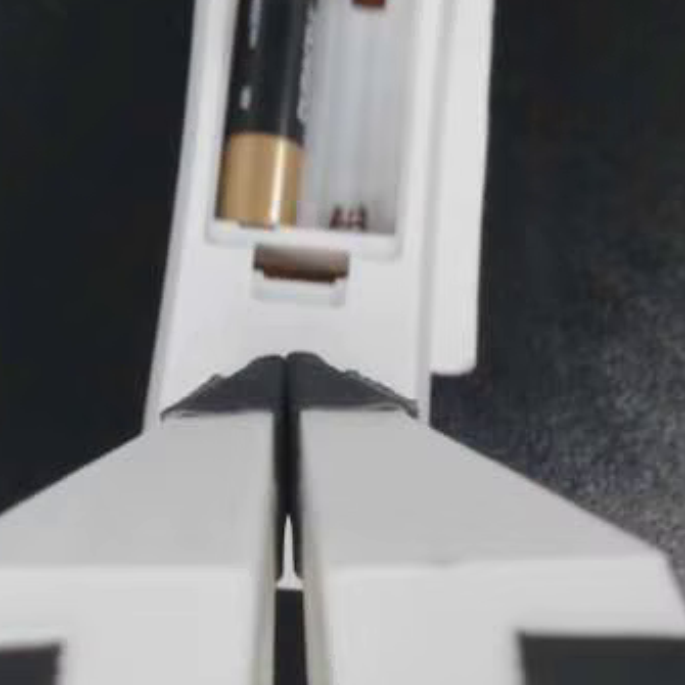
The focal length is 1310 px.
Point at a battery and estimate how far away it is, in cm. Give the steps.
Position in the image: (270, 84)
Edge pixels: (229, 86), (310, 94)
Size in the image = √((310 − 229)² + (94 − 86)²) = 81 px
True size ≈ 1.4 cm
Depth = focal length × true size ÷ size in the image = 1310 × 1.4 ÷ 81 = 22.6 cm
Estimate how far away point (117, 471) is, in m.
0.09
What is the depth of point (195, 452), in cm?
9.1
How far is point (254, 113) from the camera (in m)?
0.21
